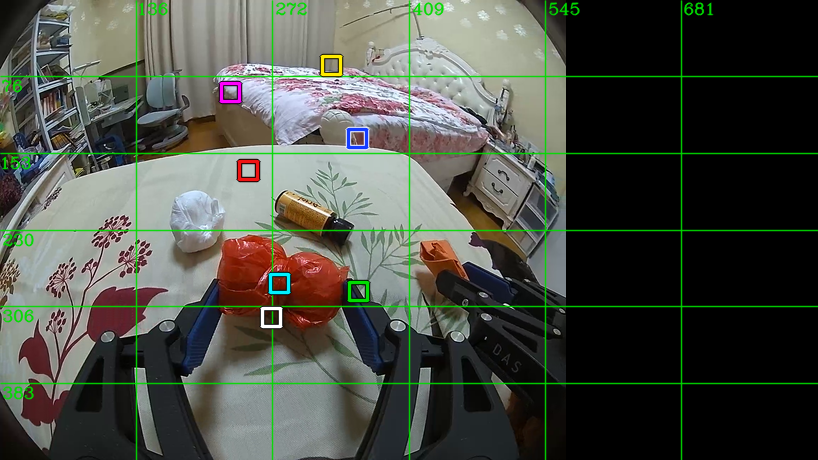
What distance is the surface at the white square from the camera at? ~134 mm
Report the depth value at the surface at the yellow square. ~2520 mm
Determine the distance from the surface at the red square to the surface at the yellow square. ~3330 mm
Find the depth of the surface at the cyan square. ~108 mm
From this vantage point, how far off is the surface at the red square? ~268 mm
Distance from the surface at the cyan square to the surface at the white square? ~41 mm
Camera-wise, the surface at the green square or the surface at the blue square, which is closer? the surface at the green square
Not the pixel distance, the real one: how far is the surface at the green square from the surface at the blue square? ~595 mm
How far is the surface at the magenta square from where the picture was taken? ~1050 mm
